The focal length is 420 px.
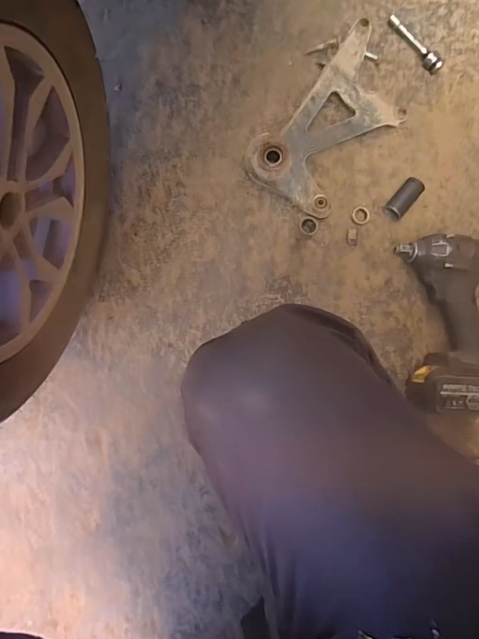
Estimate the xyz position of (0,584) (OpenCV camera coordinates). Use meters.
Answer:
(-0.321, 0.356, 0.551)

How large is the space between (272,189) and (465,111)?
336 mm

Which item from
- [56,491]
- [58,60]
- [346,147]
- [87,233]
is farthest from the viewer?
[346,147]

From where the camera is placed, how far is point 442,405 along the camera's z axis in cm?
54.7

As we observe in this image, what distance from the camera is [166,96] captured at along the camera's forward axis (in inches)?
23.93

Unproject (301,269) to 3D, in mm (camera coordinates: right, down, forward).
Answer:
(88, -72, 610)

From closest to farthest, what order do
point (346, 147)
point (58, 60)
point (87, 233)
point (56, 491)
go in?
1. point (58, 60)
2. point (87, 233)
3. point (56, 491)
4. point (346, 147)

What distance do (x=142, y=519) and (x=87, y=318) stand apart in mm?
288

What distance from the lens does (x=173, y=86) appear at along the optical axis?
2.002 feet

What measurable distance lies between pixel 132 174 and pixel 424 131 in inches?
17.43

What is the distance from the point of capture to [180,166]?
603 millimetres

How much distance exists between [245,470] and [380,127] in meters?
0.557

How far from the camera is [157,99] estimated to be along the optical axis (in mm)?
606

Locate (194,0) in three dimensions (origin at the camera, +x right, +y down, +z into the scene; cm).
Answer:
(-6.7, -46.8, 62.6)

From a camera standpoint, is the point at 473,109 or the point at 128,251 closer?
the point at 128,251

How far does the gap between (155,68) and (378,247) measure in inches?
16.37

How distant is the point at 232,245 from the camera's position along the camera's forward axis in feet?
1.988

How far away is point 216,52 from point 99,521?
68.8cm

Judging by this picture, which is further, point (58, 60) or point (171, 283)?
point (171, 283)

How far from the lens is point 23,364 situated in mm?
415

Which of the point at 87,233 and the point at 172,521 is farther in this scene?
the point at 172,521

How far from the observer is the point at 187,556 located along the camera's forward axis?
0.576 m

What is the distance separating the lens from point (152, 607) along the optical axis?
568 millimetres
